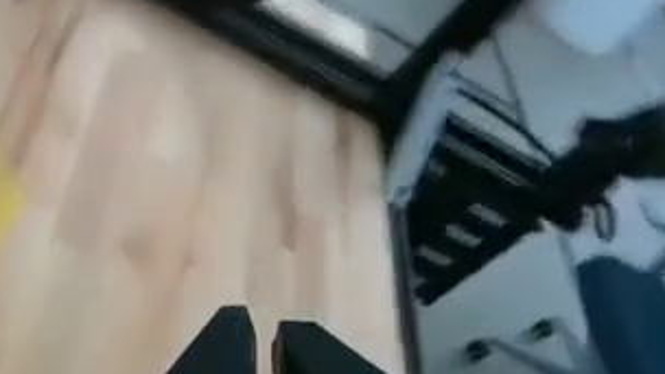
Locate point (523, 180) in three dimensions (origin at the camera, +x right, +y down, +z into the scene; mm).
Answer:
(201, -6, 815)

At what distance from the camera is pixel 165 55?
0.595 meters

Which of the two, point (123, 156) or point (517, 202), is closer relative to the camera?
point (123, 156)

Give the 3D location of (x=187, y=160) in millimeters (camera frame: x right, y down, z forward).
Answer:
(-110, -20, 526)

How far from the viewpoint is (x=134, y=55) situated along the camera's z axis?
1.866 ft

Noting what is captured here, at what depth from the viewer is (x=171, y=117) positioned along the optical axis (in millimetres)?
547

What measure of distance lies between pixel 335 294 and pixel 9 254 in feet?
0.804

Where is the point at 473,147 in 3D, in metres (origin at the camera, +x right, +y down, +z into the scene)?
(0.145, -0.041, 0.796)

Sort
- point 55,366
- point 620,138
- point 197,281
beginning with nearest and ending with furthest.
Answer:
point 55,366
point 197,281
point 620,138

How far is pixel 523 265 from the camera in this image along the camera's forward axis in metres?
2.586

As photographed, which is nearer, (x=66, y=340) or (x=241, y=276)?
(x=66, y=340)

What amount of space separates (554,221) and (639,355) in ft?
3.481

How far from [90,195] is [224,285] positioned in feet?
0.352

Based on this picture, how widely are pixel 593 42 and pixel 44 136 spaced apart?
4250 millimetres

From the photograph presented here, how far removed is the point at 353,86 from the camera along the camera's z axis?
2.393 feet

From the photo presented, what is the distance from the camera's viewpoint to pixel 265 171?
578 millimetres

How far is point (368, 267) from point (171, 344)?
0.212 meters

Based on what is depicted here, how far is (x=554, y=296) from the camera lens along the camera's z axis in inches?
101.65

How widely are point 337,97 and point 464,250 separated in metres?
0.260

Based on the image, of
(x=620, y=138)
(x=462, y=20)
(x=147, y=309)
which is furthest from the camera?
(x=620, y=138)

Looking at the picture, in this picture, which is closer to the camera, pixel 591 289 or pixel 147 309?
pixel 147 309

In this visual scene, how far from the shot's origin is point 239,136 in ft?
1.926

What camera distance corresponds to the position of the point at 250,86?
25.37 inches
